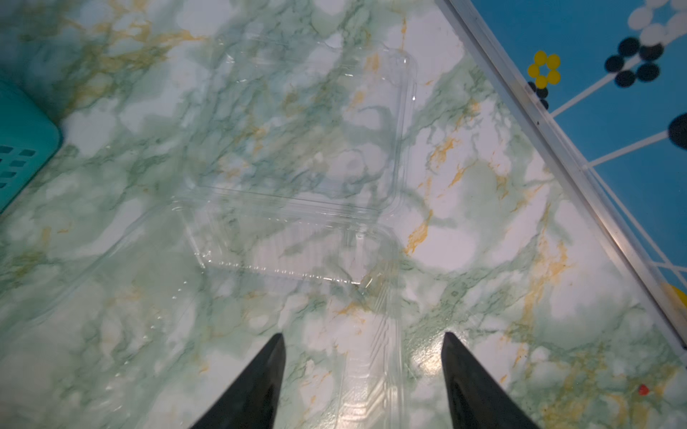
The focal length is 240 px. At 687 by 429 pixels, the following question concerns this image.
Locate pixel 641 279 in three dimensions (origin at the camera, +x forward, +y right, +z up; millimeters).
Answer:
(203, 241, -56)

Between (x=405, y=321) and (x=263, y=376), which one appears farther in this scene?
(x=405, y=321)

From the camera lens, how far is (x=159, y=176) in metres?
0.200

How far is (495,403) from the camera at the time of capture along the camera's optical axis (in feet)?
0.205

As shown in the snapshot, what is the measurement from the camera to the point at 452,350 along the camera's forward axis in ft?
0.274

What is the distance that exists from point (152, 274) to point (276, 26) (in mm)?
220

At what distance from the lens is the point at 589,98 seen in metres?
0.208

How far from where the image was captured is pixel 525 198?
198mm

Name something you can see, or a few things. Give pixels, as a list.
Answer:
- empty clear container [297, 130]

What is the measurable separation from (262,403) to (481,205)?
18.9 centimetres

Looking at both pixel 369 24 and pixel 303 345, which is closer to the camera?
pixel 303 345

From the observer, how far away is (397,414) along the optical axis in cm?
18.3

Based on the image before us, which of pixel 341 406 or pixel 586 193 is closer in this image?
pixel 341 406

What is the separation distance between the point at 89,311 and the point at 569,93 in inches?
17.37

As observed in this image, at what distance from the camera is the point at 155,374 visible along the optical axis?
0.186 m

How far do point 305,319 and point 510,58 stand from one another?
0.976 ft

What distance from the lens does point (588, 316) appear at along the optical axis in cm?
18.9

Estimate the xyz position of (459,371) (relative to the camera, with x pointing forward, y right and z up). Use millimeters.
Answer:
(77, 33, -48)
